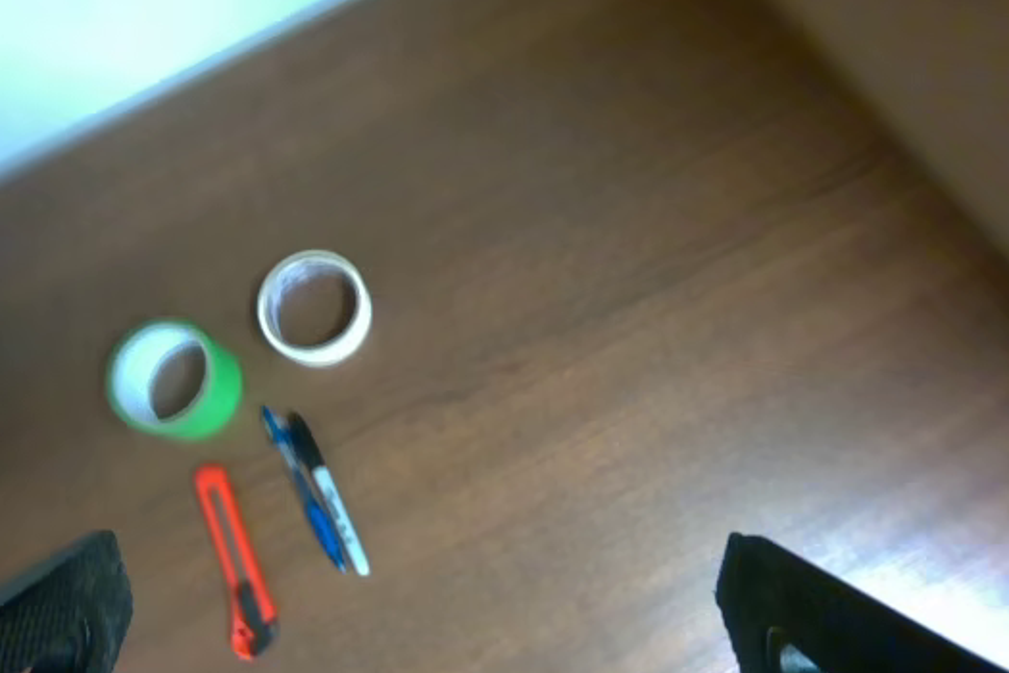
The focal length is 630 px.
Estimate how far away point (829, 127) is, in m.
0.537
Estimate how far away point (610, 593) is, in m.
0.450
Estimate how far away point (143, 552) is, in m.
0.494
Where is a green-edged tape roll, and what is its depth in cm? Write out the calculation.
Position in the image: (158, 339)
Edges: (108, 380), (241, 380)
Apparent span = 241 − 108 = 133 px
Actual span ≈ 10.1 cm
Distance from the camera = focal length × actual span / apparent span = 630 × 10.1 / 133 = 47.8 cm
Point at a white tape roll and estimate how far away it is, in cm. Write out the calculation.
Position in the image: (312, 262)
Edges: (274, 267), (355, 349)
Apparent span = √((355 − 274)² + (349 − 267)²) = 115 px
Actual span ≈ 9.9 cm
Distance from the camera = focal length × actual span / apparent span = 630 × 9.9 / 115 = 54.2 cm
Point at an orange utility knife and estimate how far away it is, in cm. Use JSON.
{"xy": [252, 622], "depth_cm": 46.1}
